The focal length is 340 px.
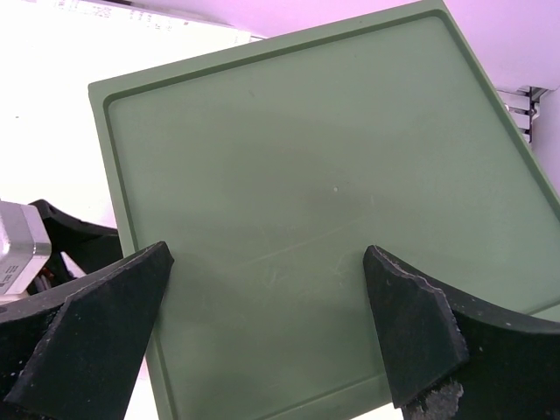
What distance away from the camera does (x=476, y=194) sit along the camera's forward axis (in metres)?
0.16

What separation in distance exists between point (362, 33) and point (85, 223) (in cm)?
26.0

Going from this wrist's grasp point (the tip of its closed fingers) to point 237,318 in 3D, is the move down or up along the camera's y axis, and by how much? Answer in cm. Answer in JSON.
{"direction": "down", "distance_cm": 2.7}

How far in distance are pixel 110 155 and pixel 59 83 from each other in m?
0.35

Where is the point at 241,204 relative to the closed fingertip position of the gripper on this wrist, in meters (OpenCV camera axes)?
(-0.011, -0.021, 0.006)

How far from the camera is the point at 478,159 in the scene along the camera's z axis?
16.6 cm

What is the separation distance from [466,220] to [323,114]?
0.277 ft

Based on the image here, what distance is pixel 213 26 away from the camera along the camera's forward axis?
18.10 inches

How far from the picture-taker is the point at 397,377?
112 mm

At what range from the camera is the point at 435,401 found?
0.09 m

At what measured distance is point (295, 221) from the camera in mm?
154

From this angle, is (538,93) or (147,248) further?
(538,93)

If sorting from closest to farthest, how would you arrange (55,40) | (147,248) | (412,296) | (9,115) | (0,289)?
(412,296) → (147,248) → (0,289) → (9,115) → (55,40)

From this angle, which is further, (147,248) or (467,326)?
(147,248)

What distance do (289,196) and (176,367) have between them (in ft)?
0.28

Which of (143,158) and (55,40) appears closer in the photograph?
(143,158)

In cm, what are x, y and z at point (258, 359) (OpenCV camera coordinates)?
(-0.9, 5.8, 13.9)

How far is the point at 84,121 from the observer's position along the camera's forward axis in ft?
1.33

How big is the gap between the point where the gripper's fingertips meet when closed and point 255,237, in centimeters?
0.8

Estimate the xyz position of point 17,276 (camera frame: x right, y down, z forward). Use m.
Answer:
(-0.153, 0.036, 0.198)

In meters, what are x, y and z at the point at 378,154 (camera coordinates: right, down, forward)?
(0.047, -0.029, 0.165)

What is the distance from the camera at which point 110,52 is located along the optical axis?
435mm

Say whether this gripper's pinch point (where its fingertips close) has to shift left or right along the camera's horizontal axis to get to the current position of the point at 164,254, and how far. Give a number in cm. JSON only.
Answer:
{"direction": "left", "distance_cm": 4.3}

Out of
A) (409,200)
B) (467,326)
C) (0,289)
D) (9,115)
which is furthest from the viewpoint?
(9,115)

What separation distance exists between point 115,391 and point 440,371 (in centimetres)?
9.3

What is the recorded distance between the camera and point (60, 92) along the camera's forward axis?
0.42 metres

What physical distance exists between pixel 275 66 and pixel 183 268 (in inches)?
4.38
